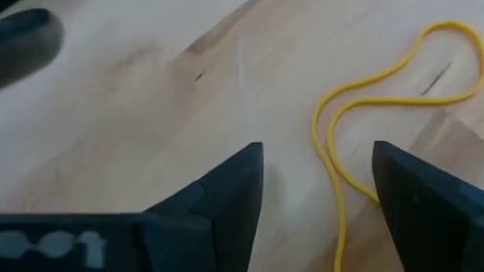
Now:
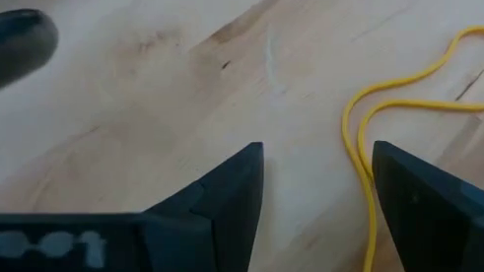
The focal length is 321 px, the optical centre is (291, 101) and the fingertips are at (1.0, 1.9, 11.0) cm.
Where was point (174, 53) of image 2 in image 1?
[153, 68]
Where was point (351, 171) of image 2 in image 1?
[322, 170]
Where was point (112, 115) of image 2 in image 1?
[99, 128]
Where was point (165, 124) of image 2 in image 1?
[147, 134]
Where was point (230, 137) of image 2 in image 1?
[209, 142]
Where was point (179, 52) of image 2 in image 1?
[158, 66]
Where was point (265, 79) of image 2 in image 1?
[237, 87]
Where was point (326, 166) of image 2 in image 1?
[298, 165]
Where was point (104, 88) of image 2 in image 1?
[90, 103]
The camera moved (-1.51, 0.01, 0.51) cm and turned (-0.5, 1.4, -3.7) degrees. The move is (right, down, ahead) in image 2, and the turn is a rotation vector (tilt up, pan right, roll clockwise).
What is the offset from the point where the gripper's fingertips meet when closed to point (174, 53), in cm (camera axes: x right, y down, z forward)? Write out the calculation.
Match in image 1: (153, 68)
Lens distortion: small
Without the rotation = (153, 68) rotated by (0.5, -1.4, 3.7) degrees = (146, 56)
Parallax in x = 146 - 174 = -28 px
Pixels from centre = 146 - 291 = -145 px
Depth = (focal length · move right - pixels from centre · move ahead) / parallax = (321 · (-1.51) - (-145) · 0.51) / (-28) = (-484.71 - (-73.95)) / (-28) = -410.76 / (-28) = 14.7 cm
Right of the camera = (x - centre x) · depth / focal length = (174 - 291) · 14.7 / 321 = -5.4 cm
Down from the camera = (y - centre y) · depth / focal length = (53 - 101) · 14.7 / 321 = -2.2 cm
From the fingertips = (right, down, depth) - fingertips = (-5.4, -2.2, 14.7) - (1.0, 1.9, 11.0) = (-6.4, -4.1, 3.7) cm
Would the fingertips close on that exact spot? no
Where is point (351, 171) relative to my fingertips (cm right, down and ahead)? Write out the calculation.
Match in image 1: (322, 170)
Lens distortion: small
Without the rotation = (322, 170) rotated by (0.5, -1.4, 3.7) degrees = (310, 169)
Parallax in x = 310 - 351 = -41 px
Pixels from centre = 310 - 291 = 19 px
Depth = (focal length · move right - pixels from centre · move ahead) / parallax = (321 · (-1.51) - 19 · 0.51) / (-41) = (-484.71 - 9.69) / (-41) = -494.4 / (-41) = 12.1 cm
Right of the camera = (x - centre x) · depth / focal length = (351 - 291) · 12.1 / 321 = 2.3 cm
Down from the camera = (y - centre y) · depth / focal length = (171 - 101) · 12.1 / 321 = 2.6 cm
From the fingertips = (right, down, depth) - fingertips = (2.3, 2.6, 12.1) - (1.0, 1.9, 11.0) = (1.3, 0.7, 1.1) cm
Would the fingertips close on that exact spot? maybe
